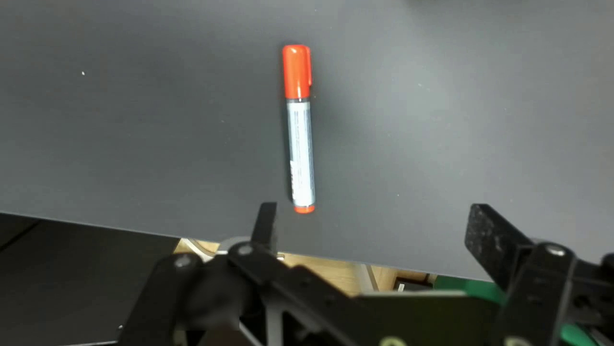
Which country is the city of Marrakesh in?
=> Morocco
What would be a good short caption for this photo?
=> Red-capped marker on a dark tabletop
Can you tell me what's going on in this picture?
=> A marker with a red cap and a pale barrel lies on a dark grey surface, with the black fingers of a gripper reaching in from the bottom edge.
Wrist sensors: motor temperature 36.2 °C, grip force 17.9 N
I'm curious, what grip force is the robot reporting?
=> 17.9 N
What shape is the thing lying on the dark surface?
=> It is long, slim and roughly cylindrical.
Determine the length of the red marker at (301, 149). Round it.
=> Roughly 13 centimeters.
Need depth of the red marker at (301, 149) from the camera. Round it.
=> Roughly 27 centimeters.
